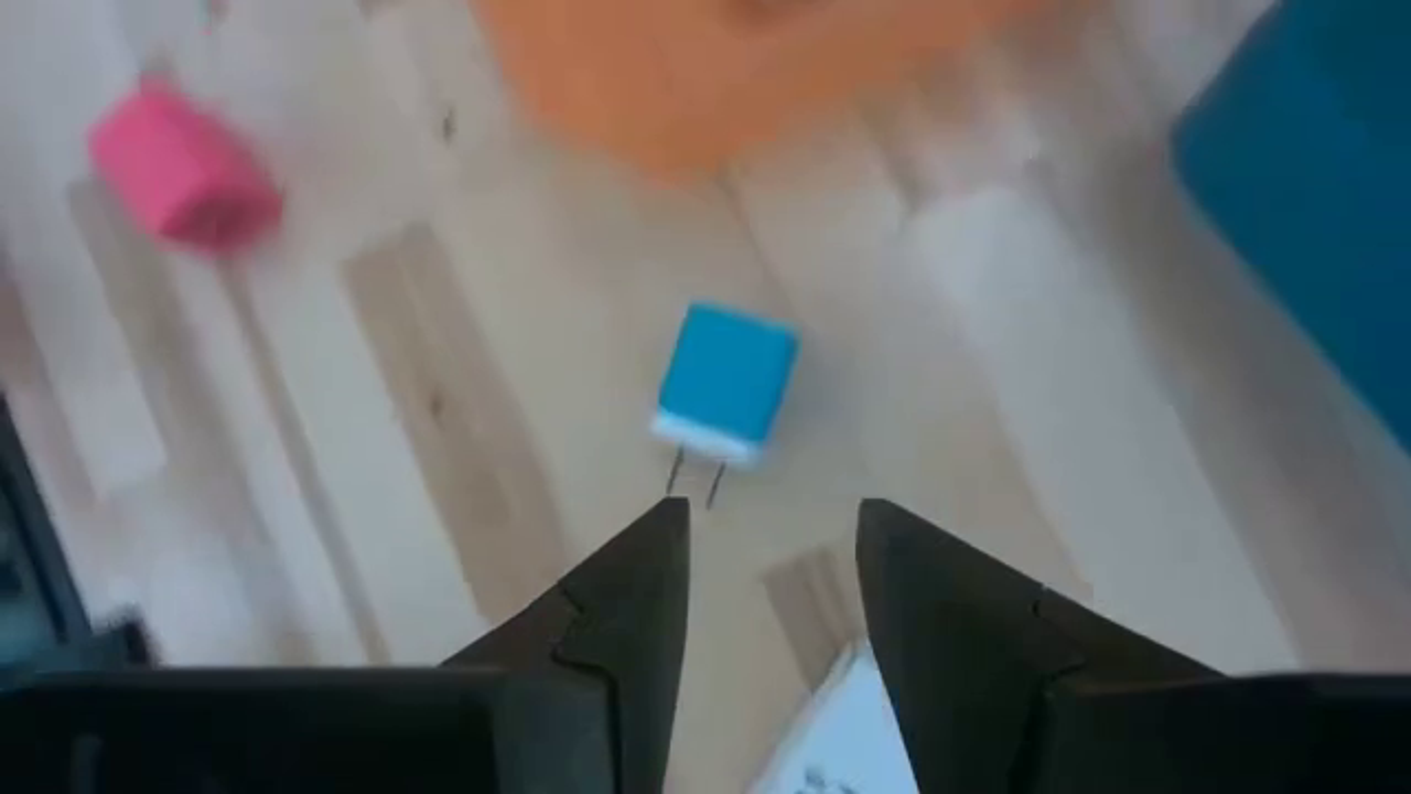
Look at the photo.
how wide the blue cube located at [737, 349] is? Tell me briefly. About 0.031 meters.
